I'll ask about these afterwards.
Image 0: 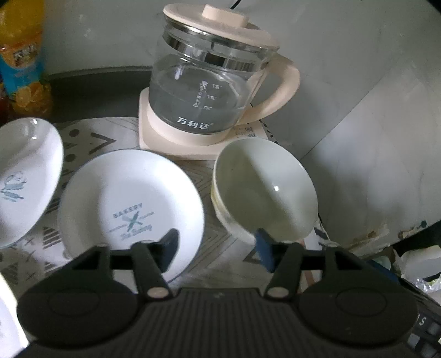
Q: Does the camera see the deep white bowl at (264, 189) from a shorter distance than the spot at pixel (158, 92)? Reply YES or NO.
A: NO.
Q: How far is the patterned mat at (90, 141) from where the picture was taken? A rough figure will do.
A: 273 mm.
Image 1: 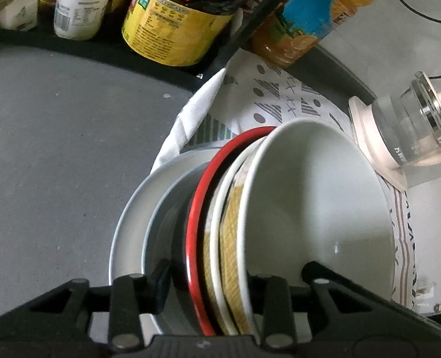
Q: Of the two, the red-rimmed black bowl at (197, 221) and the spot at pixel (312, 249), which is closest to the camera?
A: The red-rimmed black bowl at (197, 221).
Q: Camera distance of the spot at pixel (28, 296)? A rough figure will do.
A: 147 mm.
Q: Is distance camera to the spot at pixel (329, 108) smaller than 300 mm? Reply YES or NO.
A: NO.
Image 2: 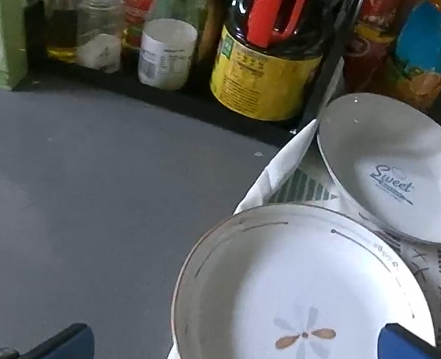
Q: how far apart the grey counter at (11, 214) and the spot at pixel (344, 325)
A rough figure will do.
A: 296 mm.
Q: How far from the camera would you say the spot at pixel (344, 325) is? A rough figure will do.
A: 322 mm.
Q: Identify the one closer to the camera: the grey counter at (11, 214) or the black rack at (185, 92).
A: The grey counter.
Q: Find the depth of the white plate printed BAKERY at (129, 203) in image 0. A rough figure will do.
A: 251 mm.
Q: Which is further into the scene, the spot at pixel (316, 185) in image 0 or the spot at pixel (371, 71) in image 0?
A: The spot at pixel (316, 185) in image 0.
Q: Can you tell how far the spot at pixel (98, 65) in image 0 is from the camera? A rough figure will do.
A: 294 mm.
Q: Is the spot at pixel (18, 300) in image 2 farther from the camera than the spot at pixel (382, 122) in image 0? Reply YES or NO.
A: NO.
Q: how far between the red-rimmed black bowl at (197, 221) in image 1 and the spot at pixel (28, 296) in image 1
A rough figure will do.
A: 159 mm.
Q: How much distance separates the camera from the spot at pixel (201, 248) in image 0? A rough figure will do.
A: 260 mm.
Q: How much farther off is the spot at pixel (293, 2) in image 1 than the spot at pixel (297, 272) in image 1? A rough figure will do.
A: 117 mm.
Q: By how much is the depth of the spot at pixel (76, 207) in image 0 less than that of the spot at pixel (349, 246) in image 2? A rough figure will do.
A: 149 mm.
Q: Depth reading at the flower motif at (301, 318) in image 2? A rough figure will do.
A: 320 mm.
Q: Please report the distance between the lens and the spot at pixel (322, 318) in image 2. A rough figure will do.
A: 323 mm.
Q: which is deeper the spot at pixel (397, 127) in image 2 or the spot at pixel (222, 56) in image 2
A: The spot at pixel (397, 127) in image 2.
